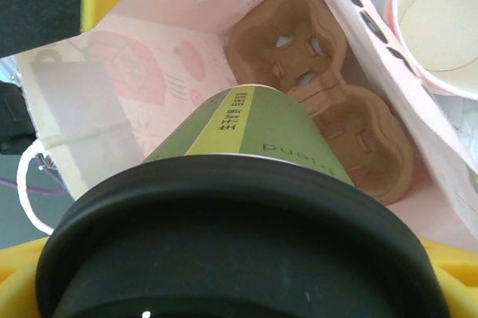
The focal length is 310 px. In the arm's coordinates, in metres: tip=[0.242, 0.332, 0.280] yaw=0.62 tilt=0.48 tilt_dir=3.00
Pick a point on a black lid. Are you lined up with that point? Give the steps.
Black lid: pixel (233, 247)
Spot straight below the gripper: (309, 130)
Error right in the image ≈ 0.015 m, ignoring height (the point only appears left of the landing spot because of the viewpoint)
Error up in the image ≈ 0.020 m, ignoring height (the point only appears below the landing spot because of the viewpoint)
Image right, in the arm's axes = (cos(yaw), sin(yaw)) = (cos(0.62), sin(0.62)) = (0.814, 0.581)
Image up, in the arm's axes = (-sin(yaw), cos(yaw)) = (-0.581, 0.814)
Move = error right × image right + error up × image up = 0.015 × (0.814, 0.581) + 0.020 × (-0.581, 0.814) = (0.001, 0.025) m
Goal = tip + move = (0.242, 0.332) + (0.001, 0.025) = (0.243, 0.357) m
Length of the move = √(0.001² + 0.025²) = 0.025 m
Lined up (within 0.02 m)? 0.025 ≥ 0.02, so no
